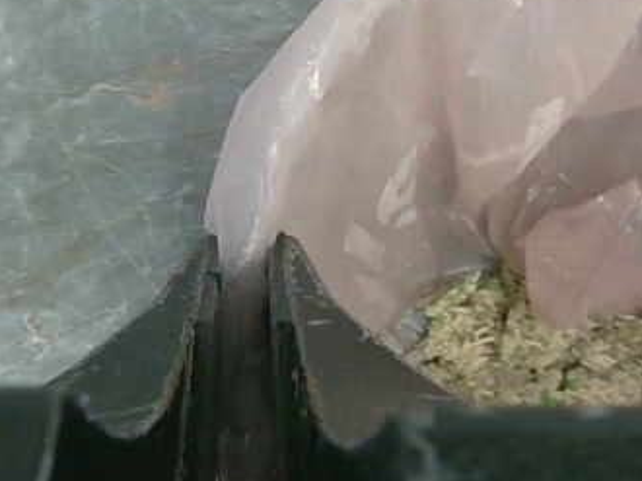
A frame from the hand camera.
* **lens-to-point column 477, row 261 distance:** 313 millimetres
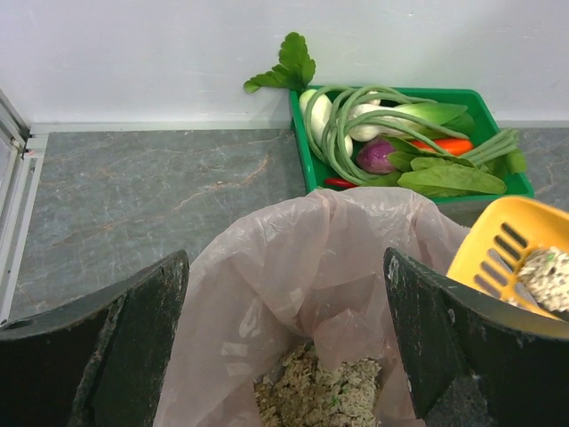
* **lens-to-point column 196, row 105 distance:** 587 millimetres
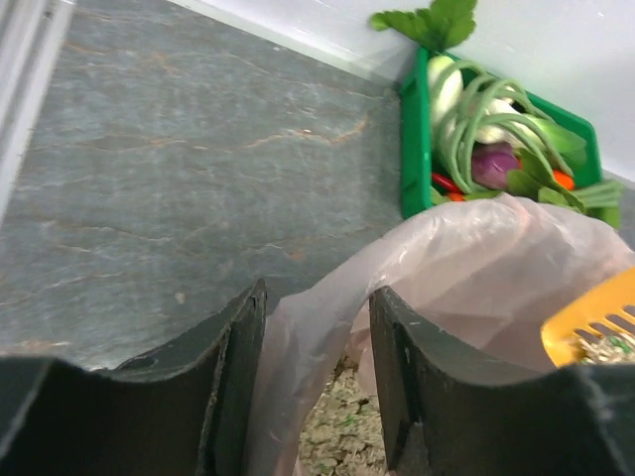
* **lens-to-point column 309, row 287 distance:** 419 millimetres
